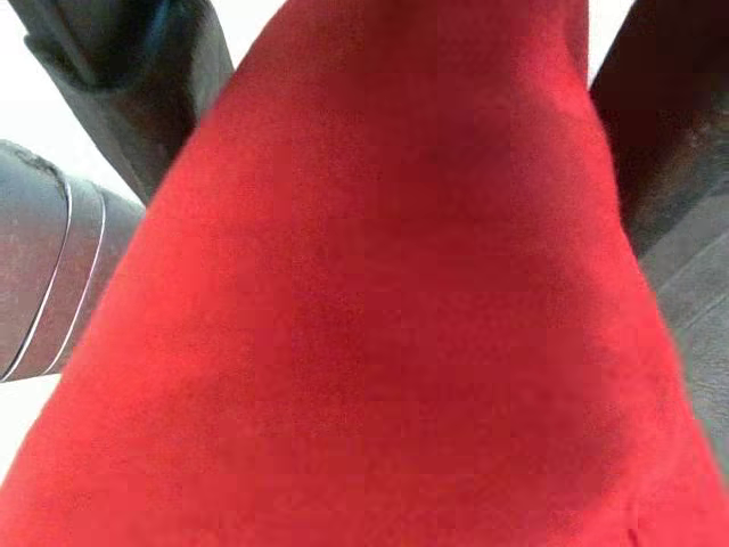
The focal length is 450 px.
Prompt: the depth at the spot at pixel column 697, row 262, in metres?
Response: About 0.360 metres.

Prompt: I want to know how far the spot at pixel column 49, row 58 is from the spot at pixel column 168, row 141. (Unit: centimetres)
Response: About 1.6 centimetres.

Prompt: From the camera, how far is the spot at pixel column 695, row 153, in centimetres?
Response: About 5.5 centimetres.

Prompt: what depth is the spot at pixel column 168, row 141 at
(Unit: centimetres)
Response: About 6.1 centimetres.

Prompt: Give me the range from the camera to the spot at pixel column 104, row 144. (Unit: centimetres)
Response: About 6.2 centimetres.

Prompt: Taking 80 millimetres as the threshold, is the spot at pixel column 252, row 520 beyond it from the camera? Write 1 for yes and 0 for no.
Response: 0

